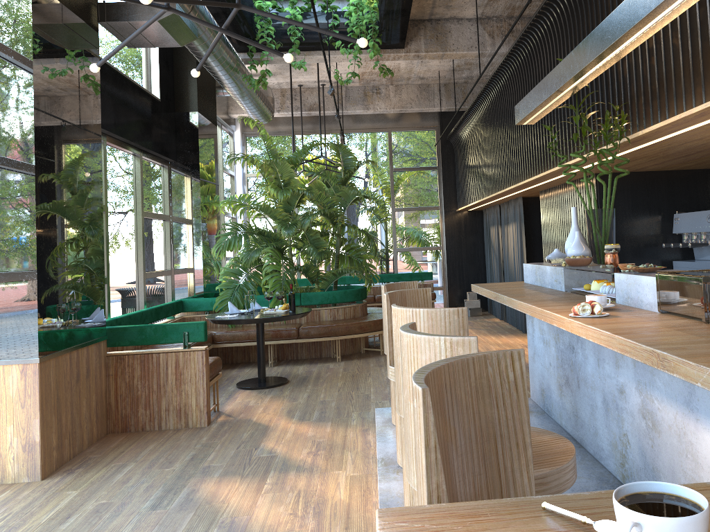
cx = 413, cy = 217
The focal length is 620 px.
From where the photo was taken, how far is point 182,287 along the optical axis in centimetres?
794

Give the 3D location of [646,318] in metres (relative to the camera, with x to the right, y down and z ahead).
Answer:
(0.93, 0.41, 2.46)

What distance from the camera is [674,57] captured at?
141 inches

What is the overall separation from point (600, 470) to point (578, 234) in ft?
4.79

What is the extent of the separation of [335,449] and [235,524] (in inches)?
45.4

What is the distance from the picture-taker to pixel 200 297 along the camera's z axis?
26.1 ft

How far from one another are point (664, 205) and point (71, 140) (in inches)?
212

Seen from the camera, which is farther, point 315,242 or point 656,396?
point 315,242

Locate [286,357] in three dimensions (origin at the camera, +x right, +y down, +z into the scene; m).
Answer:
(-1.62, 1.81, 7.88)

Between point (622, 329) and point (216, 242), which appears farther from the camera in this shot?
point (216, 242)

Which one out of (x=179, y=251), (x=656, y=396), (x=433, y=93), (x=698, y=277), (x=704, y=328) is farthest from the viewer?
(x=433, y=93)

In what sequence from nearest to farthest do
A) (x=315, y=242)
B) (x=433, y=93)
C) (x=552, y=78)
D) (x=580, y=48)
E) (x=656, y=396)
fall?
1. (x=656, y=396)
2. (x=580, y=48)
3. (x=552, y=78)
4. (x=315, y=242)
5. (x=433, y=93)

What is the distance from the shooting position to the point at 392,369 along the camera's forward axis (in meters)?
3.44

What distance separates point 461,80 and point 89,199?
26.2 feet

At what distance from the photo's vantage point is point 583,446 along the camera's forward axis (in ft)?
12.0

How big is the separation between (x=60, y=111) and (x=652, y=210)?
5345mm

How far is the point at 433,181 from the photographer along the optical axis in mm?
12535

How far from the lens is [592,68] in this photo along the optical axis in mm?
3384

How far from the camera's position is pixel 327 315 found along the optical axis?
7.98 metres

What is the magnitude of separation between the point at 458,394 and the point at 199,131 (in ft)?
24.5

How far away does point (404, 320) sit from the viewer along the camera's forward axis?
2.67 metres

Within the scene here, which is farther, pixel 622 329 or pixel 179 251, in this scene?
pixel 179 251

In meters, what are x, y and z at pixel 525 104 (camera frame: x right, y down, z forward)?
(0.84, -0.84, 4.60)
